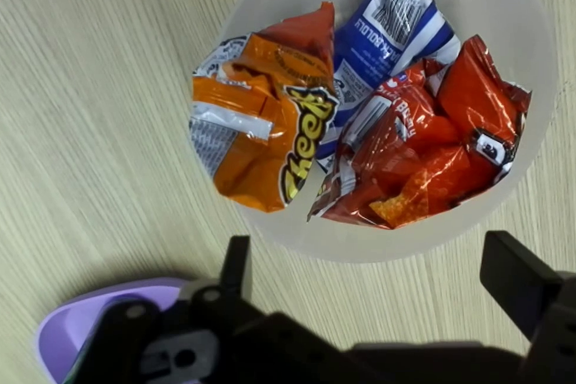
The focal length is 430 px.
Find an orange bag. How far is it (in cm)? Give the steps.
Pixel: (265, 99)
Edges: (260, 31), (267, 211)
Span in pixels = sqrt((267 - 260)^2 + (211 - 31)^2) = 180 px
Real span ≈ 8.3 cm
Distance = focal length * real span / span in pixels = 430 * 8.3 / 180 = 19.8 cm
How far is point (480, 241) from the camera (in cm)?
39.5
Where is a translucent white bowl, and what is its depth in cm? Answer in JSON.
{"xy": [506, 17], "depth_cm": 30.4}
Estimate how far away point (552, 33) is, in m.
0.309
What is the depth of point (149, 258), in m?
0.387
